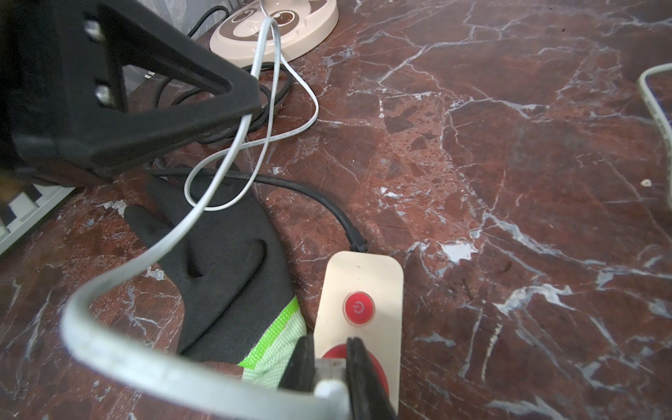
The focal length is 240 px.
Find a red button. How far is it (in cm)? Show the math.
Pixel: (358, 308)
Opposite edges: (345, 314), (373, 302)
Apparent size = sqrt((373 - 345)**2 + (314 - 302)**2) = 30 px
Real size ~ 1.6 cm
Depth = focal length * real size / apparent size = 240 * 1.6 / 30 = 12.8 cm
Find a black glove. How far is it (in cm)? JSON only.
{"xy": [225, 266], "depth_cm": 17.4}
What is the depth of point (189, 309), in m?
0.168
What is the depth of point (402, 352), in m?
0.140
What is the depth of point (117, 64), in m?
0.097
